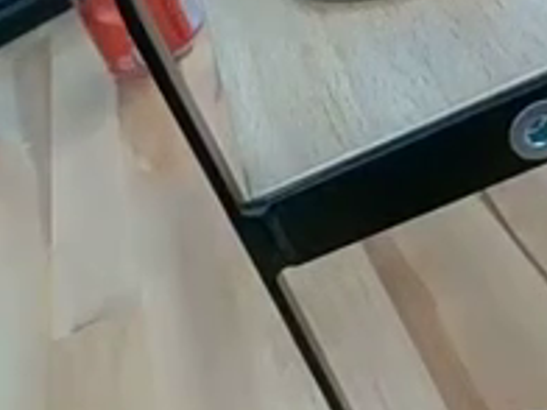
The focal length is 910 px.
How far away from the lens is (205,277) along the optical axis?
0.377 metres

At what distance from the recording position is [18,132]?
0.581m

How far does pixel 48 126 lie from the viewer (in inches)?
22.40

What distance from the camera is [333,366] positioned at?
0.306 metres

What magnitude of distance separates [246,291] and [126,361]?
2.17 inches

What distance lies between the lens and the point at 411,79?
0.418ft

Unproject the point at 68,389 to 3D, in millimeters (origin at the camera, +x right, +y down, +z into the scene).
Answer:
(-82, 74, 352)

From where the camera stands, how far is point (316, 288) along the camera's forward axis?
342mm

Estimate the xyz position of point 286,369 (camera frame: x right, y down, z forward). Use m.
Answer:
(0.004, 0.058, 0.317)

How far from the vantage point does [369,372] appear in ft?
0.982

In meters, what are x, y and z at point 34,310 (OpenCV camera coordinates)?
(-0.111, 0.049, 0.408)

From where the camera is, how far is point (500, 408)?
0.269 m

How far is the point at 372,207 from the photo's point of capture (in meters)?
0.114
